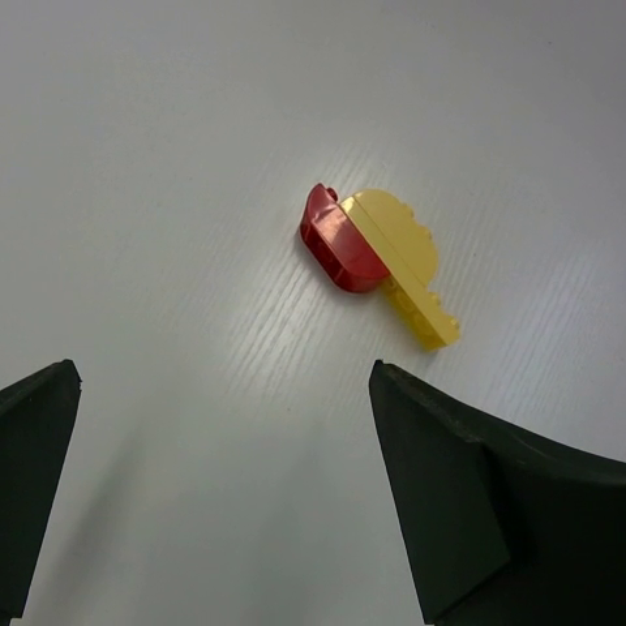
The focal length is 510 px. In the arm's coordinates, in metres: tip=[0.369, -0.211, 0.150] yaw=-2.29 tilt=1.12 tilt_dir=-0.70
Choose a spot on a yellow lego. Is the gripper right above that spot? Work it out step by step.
Yellow lego: pixel (401, 241)
Spot straight below the gripper: (244, 408)
Error right in the picture ≈ 0.086 m
Error up in the picture ≈ 0.085 m
Picture right, in the arm's axes = (cos(yaw), sin(yaw)) = (cos(-2.29), sin(-2.29)) = (-0.659, -0.752)
Picture up, in the arm's axes = (-sin(yaw), cos(yaw)) = (0.752, -0.659)
Move = error right × picture right + error up × picture up = 0.086 × (-0.659, -0.752) + 0.085 × (0.752, -0.659) = (0.007, -0.121) m
New position = tip + move = (0.369, -0.211) + (0.007, -0.121) = (0.376, -0.332) m
Distance to move = √(0.007² + (-0.121)²) = 0.121 m
Lined up (within 0.02 m)? 0.121 ≥ 0.02, so no
